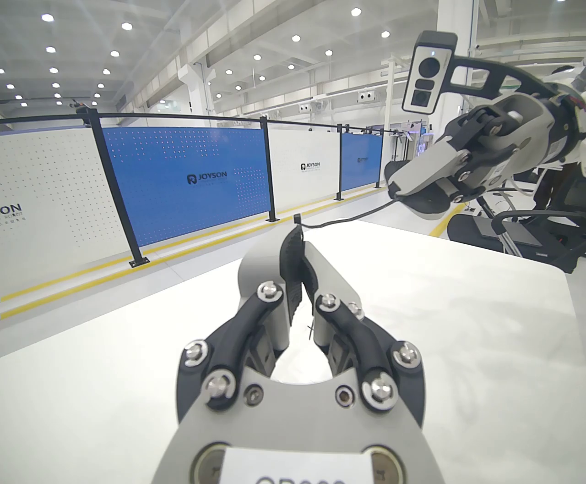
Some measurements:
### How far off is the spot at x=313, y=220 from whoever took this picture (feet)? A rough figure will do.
~9 feet.

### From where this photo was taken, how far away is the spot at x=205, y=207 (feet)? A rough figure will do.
~7 feet.

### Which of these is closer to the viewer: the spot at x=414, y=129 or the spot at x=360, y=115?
The spot at x=414, y=129.

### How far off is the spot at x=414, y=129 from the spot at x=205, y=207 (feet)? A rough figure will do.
~13 feet.

